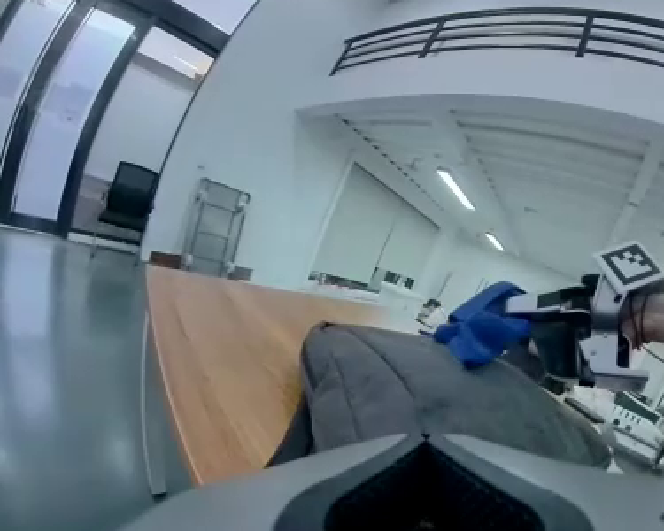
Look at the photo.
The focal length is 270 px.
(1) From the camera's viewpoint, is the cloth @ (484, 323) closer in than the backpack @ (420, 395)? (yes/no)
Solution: no
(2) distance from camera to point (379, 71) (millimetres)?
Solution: It's about 2639 millimetres away.
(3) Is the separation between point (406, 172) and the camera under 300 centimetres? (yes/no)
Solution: no
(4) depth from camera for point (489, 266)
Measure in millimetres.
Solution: Its depth is about 5031 millimetres.
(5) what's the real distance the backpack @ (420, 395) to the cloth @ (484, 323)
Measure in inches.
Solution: About 6.7 inches, straight-line.
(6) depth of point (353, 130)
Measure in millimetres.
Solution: Looks like 4213 millimetres.
